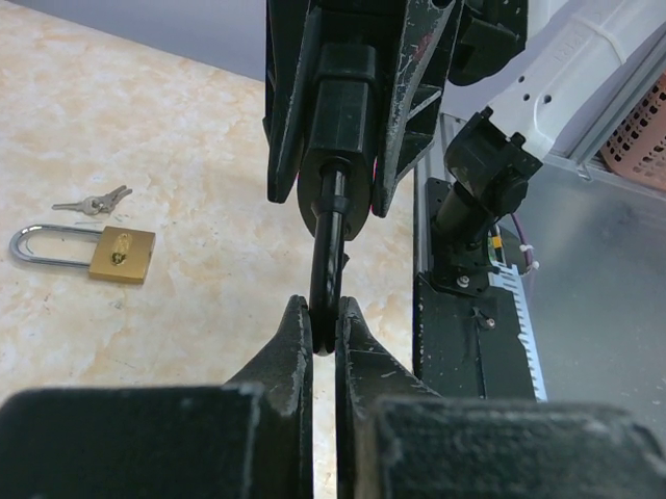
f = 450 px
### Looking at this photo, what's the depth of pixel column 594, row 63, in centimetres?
It's about 39.6 centimetres away.

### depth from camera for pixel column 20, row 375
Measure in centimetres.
31.9 centimetres, roughly.

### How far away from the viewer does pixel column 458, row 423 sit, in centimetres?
Around 3.3 centimetres.

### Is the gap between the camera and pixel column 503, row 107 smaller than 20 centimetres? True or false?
false

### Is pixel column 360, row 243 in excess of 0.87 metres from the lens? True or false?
false

